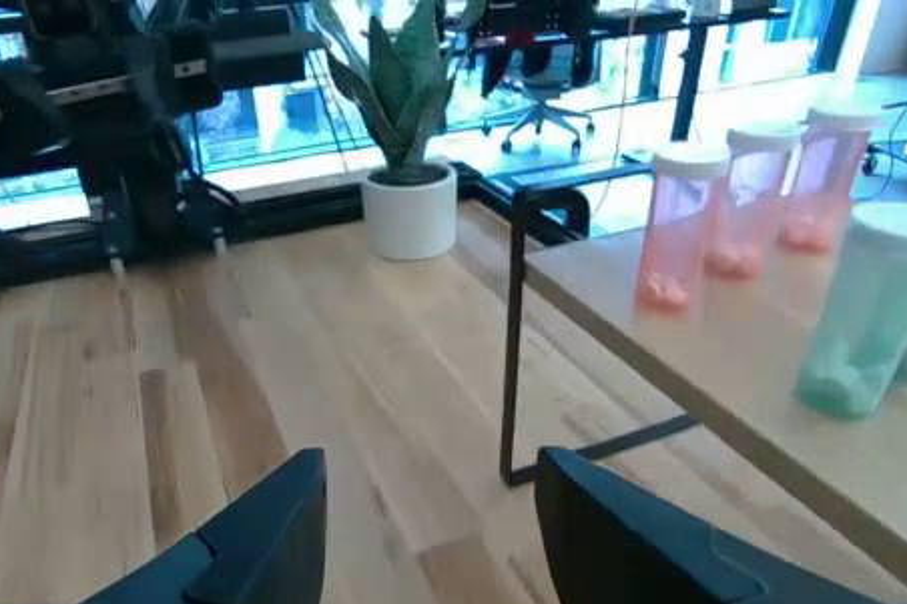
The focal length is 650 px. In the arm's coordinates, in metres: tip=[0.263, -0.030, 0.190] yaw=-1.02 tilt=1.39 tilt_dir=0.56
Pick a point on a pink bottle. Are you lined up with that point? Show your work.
Pink bottle: at (691, 163)
Where the gripper would land if lowered vertically: below the picture
Gap right in the picture ≈ 0.099 m
Gap up in the picture ≈ 0.148 m
Picture right, in the arm's axes = (cos(yaw), sin(yaw)) = (cos(-1.02), sin(-1.02)) = (0.523, -0.852)
Picture up, in the arm's axes = (-sin(yaw), cos(yaw)) = (0.852, 0.523)
Move = gap right * picture right + gap up * picture up = 0.099 * (0.523, -0.852) + 0.148 * (0.852, 0.523) = (0.178, -0.007) m
Goal = tip + move = (0.263, -0.030) + (0.178, -0.007) = (0.441, -0.037) m
Distance to move = sqrt(0.178^2 + (-0.007)^2) = 0.178 m
Lined up (within 0.02 m)? 0.178 >= 0.02, so no
